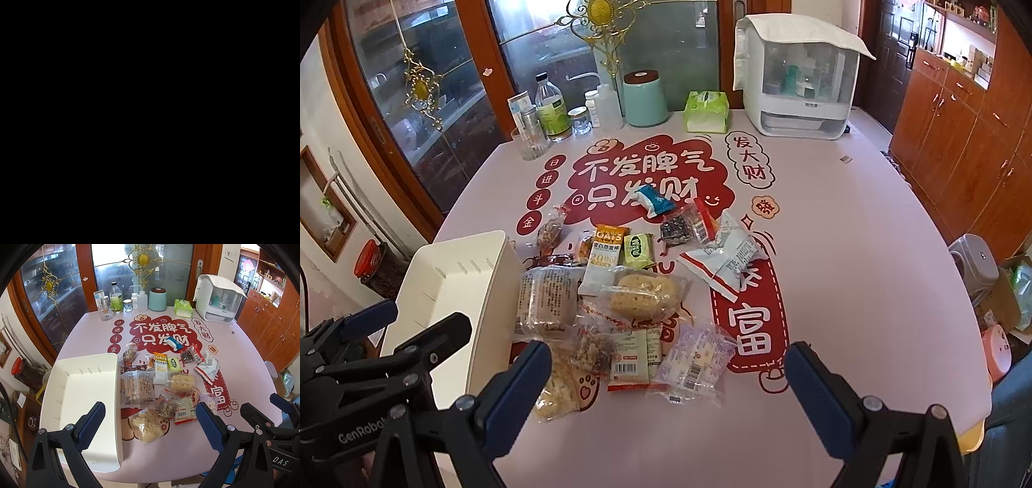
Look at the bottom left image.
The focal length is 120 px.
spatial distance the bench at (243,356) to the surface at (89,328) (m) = 0.847
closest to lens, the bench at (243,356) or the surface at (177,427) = surface at (177,427)
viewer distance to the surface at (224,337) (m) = 0.529
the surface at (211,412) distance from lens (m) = 0.086
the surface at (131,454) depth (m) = 0.250
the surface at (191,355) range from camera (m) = 0.408
